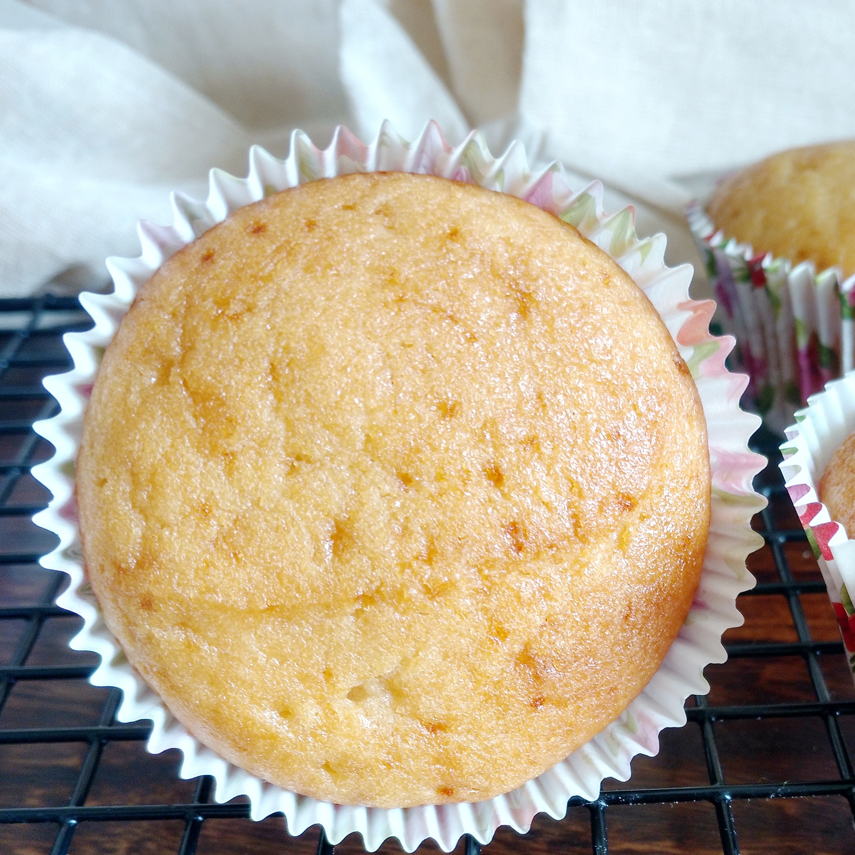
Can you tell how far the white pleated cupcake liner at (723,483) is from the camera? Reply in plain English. In camera coordinates, the white pleated cupcake liner at (723,483) has a depth of 16.6 cm.
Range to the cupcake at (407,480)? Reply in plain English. Judging by eye, the cupcake at (407,480) is 14.3 cm from the camera.
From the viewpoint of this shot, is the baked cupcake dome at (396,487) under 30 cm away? Yes
